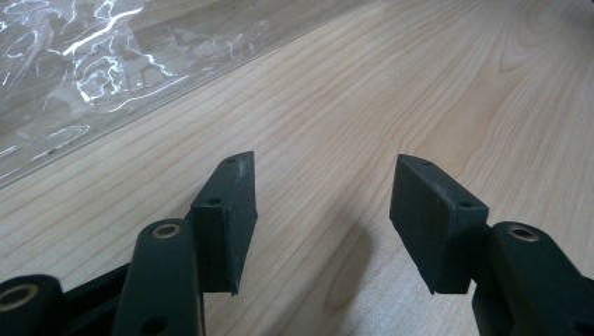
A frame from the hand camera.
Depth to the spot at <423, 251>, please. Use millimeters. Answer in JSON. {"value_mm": 79}
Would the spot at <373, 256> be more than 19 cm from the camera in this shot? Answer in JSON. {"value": false}
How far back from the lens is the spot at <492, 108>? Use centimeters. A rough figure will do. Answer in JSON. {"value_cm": 17}
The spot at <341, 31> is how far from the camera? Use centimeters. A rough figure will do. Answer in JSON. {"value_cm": 18}
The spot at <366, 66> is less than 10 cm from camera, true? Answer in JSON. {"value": false}
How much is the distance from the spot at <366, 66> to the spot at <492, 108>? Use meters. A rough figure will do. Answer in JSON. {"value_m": 0.08}
